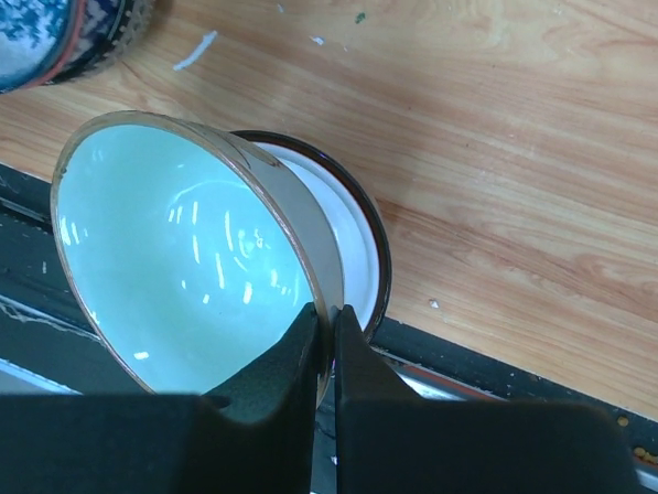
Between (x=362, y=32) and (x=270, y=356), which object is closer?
(x=270, y=356)

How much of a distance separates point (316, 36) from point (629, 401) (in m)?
0.28

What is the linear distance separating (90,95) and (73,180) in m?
0.15

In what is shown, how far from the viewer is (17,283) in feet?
1.14

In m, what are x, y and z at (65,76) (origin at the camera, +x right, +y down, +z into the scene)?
(-0.120, -0.078, 0.220)

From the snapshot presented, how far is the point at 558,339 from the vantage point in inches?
10.71

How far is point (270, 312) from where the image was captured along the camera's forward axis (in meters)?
0.19

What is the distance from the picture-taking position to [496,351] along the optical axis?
0.928 feet

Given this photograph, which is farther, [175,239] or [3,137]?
[3,137]

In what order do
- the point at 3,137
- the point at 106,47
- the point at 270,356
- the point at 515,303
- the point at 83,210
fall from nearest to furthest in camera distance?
the point at 270,356 < the point at 83,210 < the point at 106,47 < the point at 515,303 < the point at 3,137

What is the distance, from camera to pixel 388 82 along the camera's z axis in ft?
0.83

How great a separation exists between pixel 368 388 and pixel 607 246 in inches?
8.85

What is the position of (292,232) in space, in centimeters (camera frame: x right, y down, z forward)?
(-1.0, -0.4, 12.8)

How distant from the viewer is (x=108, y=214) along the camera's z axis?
183mm

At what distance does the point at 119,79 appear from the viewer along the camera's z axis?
0.29 metres

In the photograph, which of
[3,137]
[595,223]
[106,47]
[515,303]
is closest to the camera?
[106,47]

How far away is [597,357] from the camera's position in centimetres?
27.0

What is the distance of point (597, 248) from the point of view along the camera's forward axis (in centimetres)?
25.3

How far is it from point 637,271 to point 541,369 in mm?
78

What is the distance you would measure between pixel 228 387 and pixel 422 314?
0.711ft

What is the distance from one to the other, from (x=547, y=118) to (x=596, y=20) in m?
0.05

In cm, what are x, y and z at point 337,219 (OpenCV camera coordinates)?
(0.4, -1.1, 20.3)

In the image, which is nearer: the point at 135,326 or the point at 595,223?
the point at 135,326
